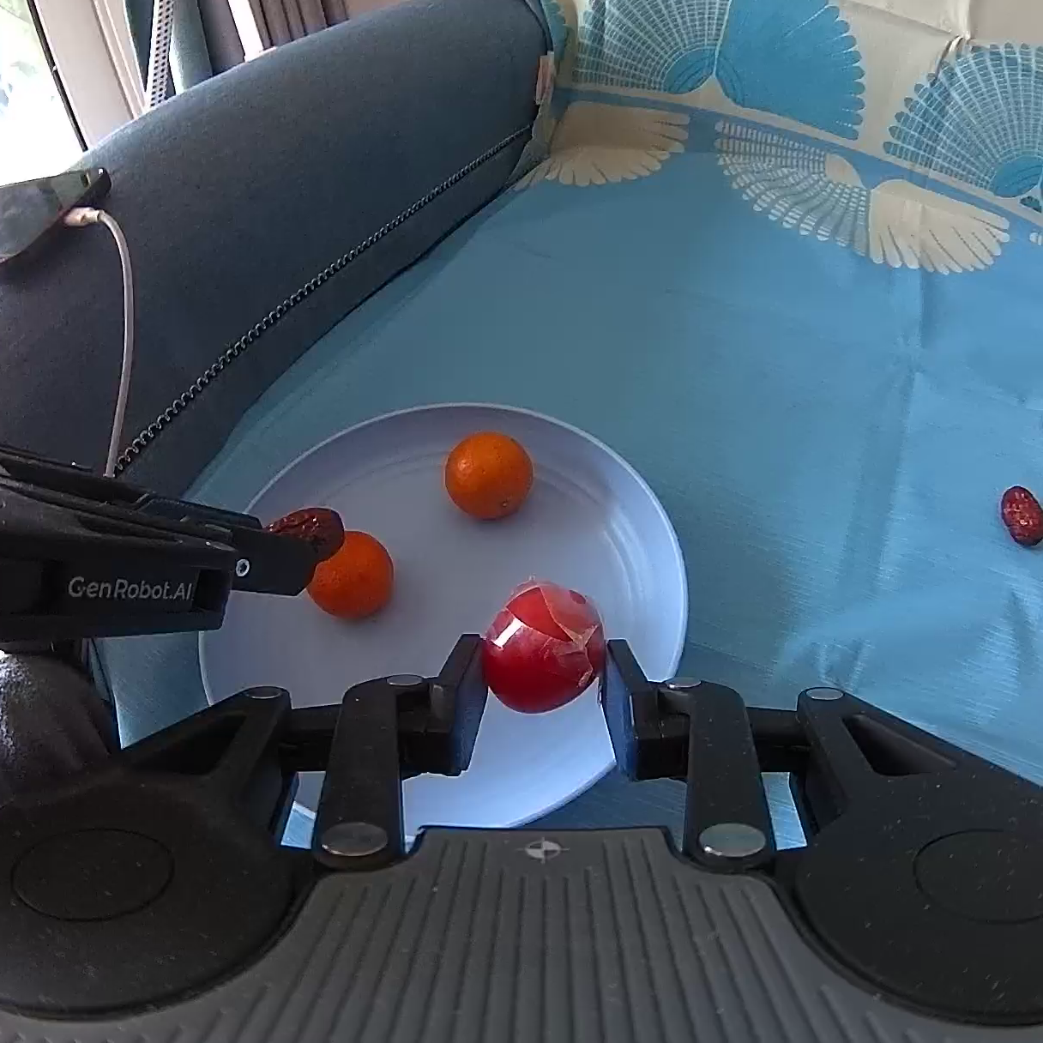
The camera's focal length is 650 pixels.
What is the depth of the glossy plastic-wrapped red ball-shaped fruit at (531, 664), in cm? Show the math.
Real size ≈ 2.8 cm
Opposite edges: (501, 702), (585, 597)
Size in the image = √((585 - 501)² + (702 - 597)²) = 134 px
Depth = focal length × real size / size in the image = 650 × 2.8 / 134 = 13.6 cm
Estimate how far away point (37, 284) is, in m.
0.220
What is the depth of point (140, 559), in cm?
10.7
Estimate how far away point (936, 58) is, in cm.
36.3
